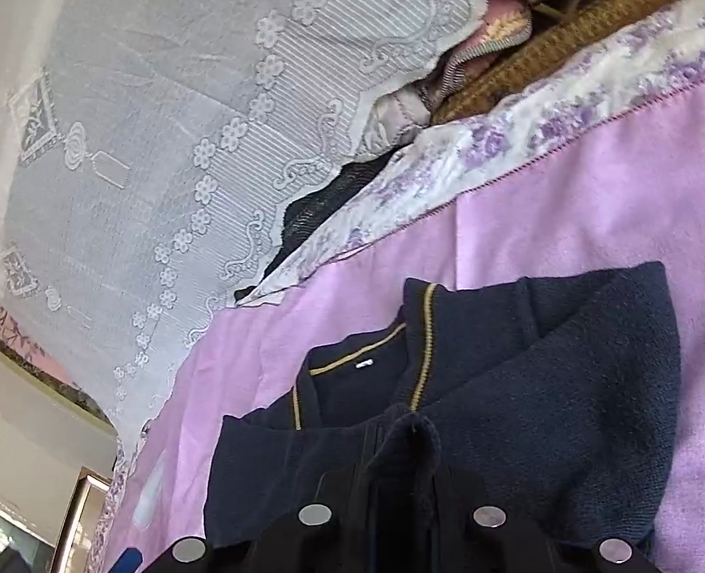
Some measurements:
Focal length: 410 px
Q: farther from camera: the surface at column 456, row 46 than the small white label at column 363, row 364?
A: Yes.
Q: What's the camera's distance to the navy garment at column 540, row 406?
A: About 14.5 cm.
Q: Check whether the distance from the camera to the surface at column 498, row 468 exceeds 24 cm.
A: No.
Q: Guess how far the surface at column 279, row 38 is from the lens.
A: About 41.9 cm.
